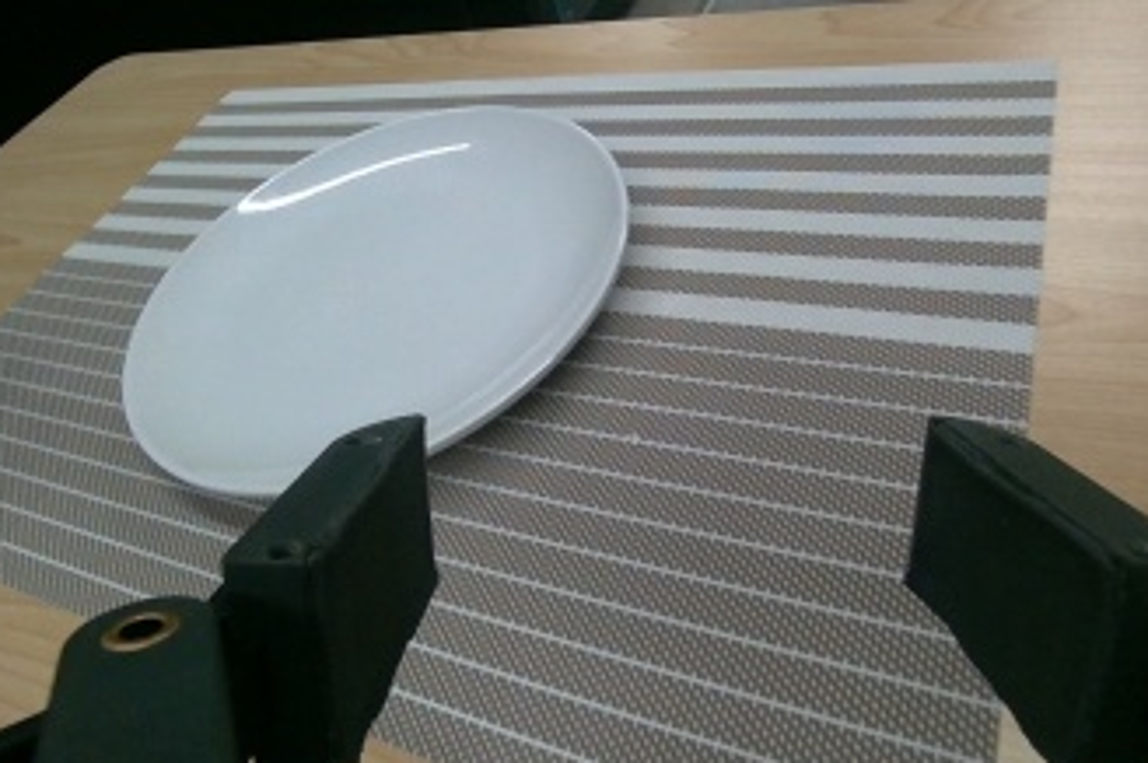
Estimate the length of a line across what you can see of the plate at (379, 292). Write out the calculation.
Physical size ≈ 19.3 cm
Opposite edges: (131, 425), (623, 179)
Size in the image = √((623 − 131)² + (425 − 179)²) = 550 px
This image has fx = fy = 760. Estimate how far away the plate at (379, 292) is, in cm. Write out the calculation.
Depth = focal length × physical size ÷ size in the image = 760 × 19.3 ÷ 550 = 26.7 cm
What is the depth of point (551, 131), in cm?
31.0
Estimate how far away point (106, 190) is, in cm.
42.6
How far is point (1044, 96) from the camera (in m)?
0.270
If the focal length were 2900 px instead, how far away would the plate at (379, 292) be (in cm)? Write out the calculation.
Depth = focal length × physical size ÷ size in the image = 2900 × 19.3 ÷ 550 = 101.8 cm
